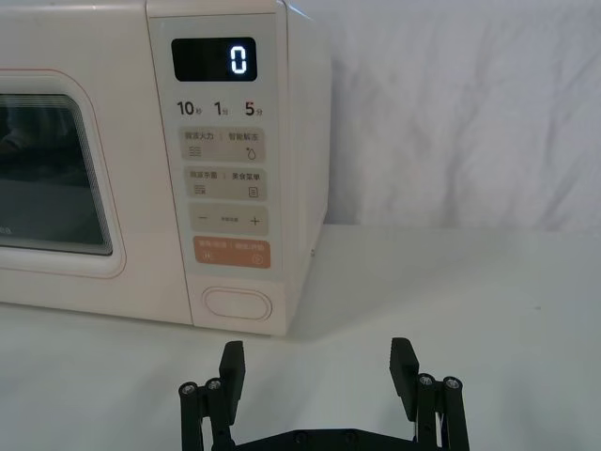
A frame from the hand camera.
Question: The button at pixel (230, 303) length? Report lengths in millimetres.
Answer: 56 mm

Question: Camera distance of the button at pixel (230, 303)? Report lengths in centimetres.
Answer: 29.6 cm

